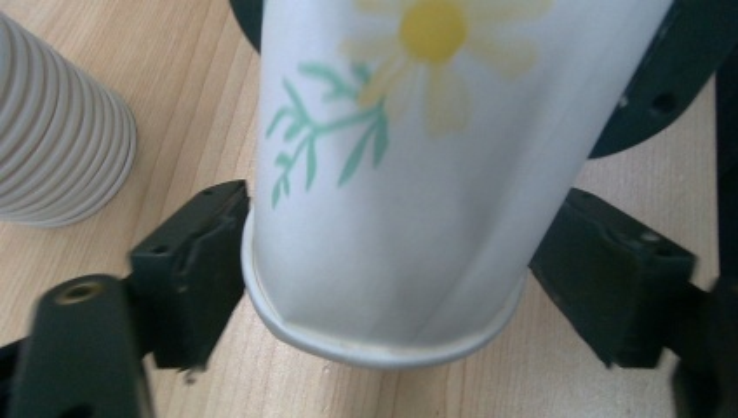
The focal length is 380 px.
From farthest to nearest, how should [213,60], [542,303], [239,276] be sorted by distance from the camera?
[213,60] → [542,303] → [239,276]

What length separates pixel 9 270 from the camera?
167 millimetres

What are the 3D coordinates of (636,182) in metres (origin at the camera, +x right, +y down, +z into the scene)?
(0.105, -0.011, 0.147)

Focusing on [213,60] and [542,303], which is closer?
[542,303]

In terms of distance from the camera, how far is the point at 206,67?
0.598 feet

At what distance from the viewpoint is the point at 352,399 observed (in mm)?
138

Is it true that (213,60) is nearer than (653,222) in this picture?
No

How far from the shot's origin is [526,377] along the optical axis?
0.440 ft

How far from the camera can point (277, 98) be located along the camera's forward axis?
5.1 cm

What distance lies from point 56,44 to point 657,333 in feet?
0.898

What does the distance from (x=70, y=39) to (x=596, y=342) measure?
0.861 ft

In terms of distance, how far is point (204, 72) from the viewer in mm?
182

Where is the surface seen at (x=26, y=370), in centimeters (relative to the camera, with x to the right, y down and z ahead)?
(-4.4, 2.0, 4.8)

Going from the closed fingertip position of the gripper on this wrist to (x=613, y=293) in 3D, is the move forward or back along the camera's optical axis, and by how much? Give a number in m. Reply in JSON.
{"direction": "back", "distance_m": 0.040}

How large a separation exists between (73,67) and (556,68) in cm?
18.3

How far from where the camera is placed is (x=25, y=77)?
12.5 cm

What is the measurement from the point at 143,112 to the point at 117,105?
1.2 cm

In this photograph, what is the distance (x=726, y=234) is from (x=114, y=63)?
0.945 ft

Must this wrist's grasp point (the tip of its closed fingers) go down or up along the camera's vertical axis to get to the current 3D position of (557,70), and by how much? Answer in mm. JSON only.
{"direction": "up", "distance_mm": 18}

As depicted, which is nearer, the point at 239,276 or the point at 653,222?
the point at 239,276

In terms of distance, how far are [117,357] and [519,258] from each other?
60mm

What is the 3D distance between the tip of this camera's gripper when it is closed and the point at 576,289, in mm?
49

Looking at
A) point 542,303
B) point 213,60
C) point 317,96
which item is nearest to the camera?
point 317,96

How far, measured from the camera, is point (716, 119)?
0.161 meters

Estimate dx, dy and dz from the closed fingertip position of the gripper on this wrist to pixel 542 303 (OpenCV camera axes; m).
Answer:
(0.054, 0.033, 0.028)

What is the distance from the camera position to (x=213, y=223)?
7.8 centimetres

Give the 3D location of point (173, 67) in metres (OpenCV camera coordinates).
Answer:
(-0.096, -0.070, 0.185)
